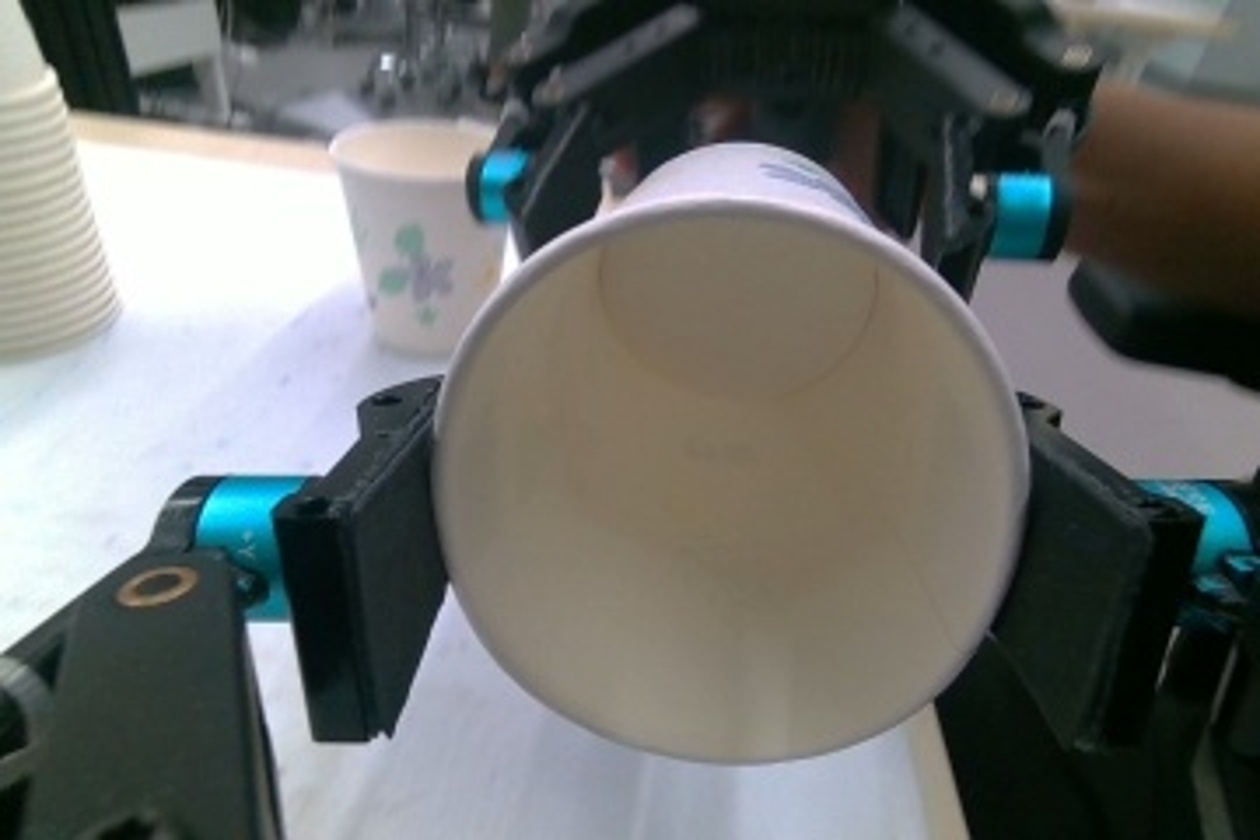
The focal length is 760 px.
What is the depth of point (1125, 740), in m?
0.076
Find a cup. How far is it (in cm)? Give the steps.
Position in the image: (432, 253)
Endpoints: (408, 119), (433, 355)
Apparent size = sqrt((433 - 408)**2 + (355 - 119)**2) = 237 px
Physical size ~ 9.7 cm
Distance from the camera = focal length * physical size / apparent size = 760 * 9.7 / 237 = 31.1 cm
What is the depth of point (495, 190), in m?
0.156
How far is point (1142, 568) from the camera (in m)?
0.071
